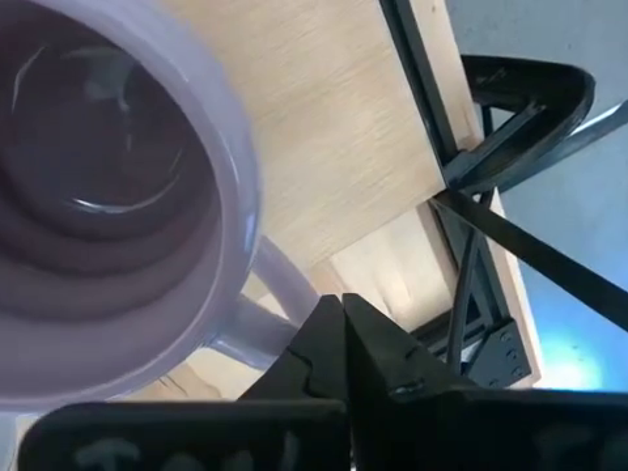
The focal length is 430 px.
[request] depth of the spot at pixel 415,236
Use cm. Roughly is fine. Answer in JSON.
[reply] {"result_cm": 27}
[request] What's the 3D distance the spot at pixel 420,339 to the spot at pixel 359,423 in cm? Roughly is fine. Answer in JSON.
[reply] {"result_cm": 23}
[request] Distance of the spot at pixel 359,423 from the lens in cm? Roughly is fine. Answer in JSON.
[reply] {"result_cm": 8}
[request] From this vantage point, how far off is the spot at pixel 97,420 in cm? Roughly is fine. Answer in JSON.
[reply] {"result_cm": 3}
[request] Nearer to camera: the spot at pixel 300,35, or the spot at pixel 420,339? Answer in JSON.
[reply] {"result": "spot at pixel 300,35"}
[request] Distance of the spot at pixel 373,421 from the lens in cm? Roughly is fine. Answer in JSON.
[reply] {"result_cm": 7}
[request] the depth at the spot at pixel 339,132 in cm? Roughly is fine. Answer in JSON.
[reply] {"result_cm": 18}
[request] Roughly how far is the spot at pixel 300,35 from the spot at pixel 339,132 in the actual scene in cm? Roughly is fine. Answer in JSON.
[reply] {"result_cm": 4}
